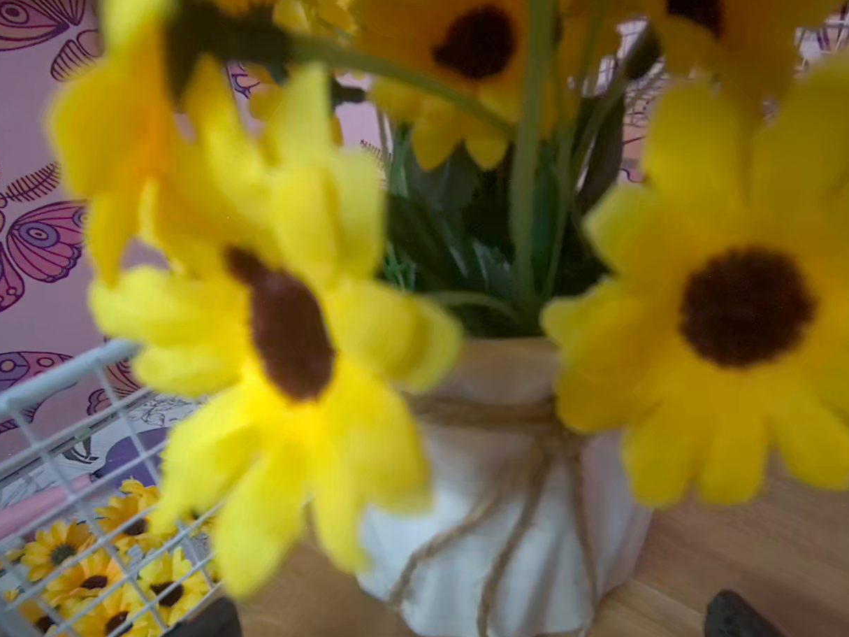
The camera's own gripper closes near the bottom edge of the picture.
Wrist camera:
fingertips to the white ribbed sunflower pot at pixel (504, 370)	2.1 inches
